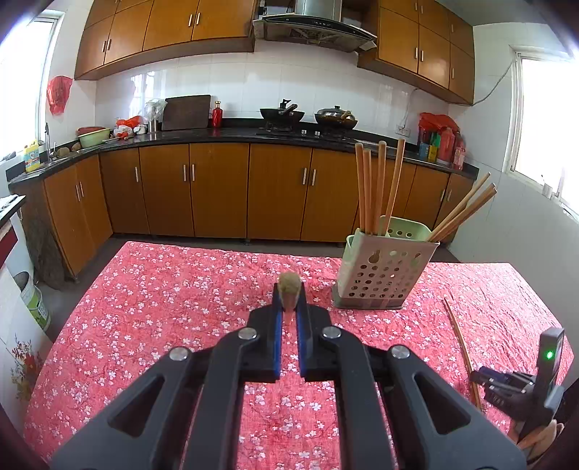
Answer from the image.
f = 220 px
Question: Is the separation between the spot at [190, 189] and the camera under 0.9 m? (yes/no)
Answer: no

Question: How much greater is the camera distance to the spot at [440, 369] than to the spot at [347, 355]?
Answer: 0.17 m

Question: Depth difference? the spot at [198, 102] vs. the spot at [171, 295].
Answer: 1.16 m

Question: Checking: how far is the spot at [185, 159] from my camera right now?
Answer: 1.24 m

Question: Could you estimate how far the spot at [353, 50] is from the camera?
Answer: 1.34 m

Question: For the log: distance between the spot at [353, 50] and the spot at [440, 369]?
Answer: 2.13 m

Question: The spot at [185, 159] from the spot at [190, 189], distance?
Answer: 0.21 m

